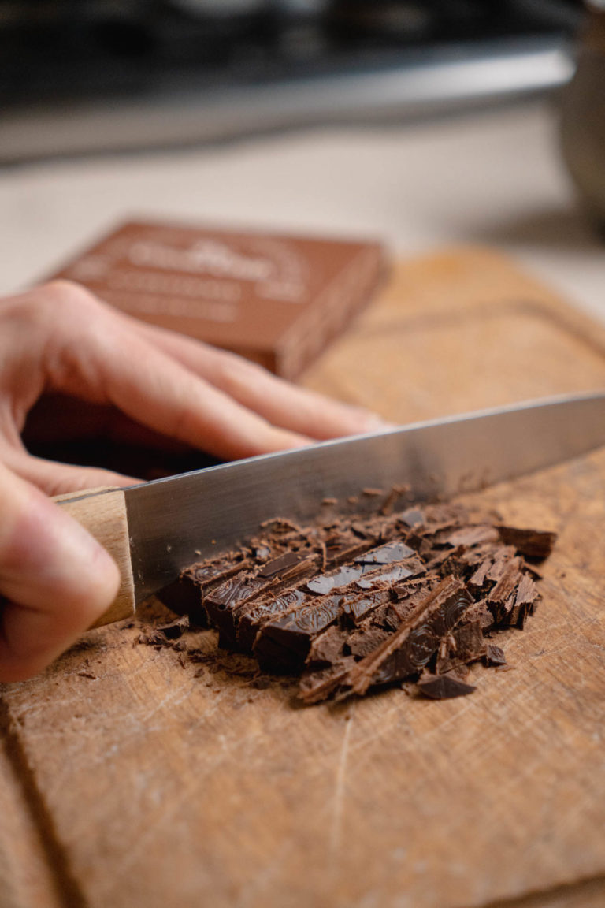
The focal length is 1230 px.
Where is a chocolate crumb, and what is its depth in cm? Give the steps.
Position in the image: (443, 687)
Edge pixels: (417, 686), (476, 688)
Span in pixels = sqrt((476 - 417)^2 + (688 - 686)^2) = 59 px
True span: about 1.5 cm
Depth = focal length * true span / span in pixels = 1230 * 1.5 / 59 = 31.3 cm
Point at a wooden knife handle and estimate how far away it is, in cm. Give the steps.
Position in the image: (109, 536)
Edge pixels: (93, 489), (129, 615)
Span in pixels = sqrt((129 - 93)^2 + (615 - 489)^2) = 131 px
True span: about 3.4 cm
Depth = focal length * true span / span in pixels = 1230 * 3.4 / 131 = 31.9 cm
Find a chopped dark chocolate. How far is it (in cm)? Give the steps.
Position in the image: (369, 598)
Edge pixels: (148, 631), (536, 587)
Span in pixels = sqrt((536 - 148)^2 + (631 - 587)^2) = 390 px
True span: about 10.3 cm
Depth = focal length * true span / span in pixels = 1230 * 10.3 / 390 = 32.5 cm
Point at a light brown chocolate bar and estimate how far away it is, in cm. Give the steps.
Position in the image: (235, 286)
Edge pixels: (53, 275), (365, 303)
Span in pixels = sqrt((365 - 53)^2 + (303 - 275)^2) = 313 px
True span: about 12.4 cm
Depth = focal length * true span / span in pixels = 1230 * 12.4 / 313 = 48.7 cm
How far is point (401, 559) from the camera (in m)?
0.336
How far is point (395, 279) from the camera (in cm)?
54.7
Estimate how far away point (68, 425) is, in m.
0.394
